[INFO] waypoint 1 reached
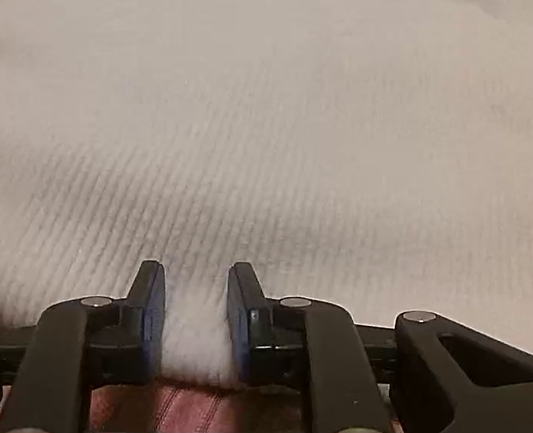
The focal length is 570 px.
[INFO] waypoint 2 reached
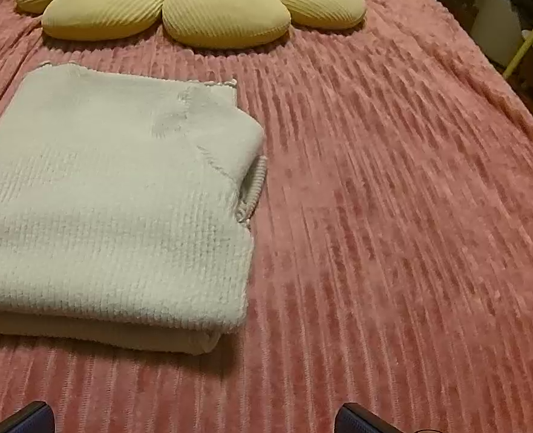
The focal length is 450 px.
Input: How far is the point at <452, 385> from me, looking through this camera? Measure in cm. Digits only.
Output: 24.7
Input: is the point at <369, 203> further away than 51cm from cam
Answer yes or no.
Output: no
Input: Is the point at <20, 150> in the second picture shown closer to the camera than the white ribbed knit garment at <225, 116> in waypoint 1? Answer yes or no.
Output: no
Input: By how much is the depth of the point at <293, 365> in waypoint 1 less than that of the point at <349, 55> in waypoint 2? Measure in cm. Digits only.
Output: 42.2
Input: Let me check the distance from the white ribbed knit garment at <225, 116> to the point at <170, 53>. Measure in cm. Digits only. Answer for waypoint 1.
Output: 4.6
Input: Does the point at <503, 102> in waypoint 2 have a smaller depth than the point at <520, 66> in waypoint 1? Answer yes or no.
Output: no
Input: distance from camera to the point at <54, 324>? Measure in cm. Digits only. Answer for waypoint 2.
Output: 22.3
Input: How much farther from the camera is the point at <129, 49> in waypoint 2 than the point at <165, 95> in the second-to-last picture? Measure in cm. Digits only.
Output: 30.8
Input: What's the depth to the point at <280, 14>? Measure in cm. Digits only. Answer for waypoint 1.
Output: 23.7
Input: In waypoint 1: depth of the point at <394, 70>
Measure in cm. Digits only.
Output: 22.2
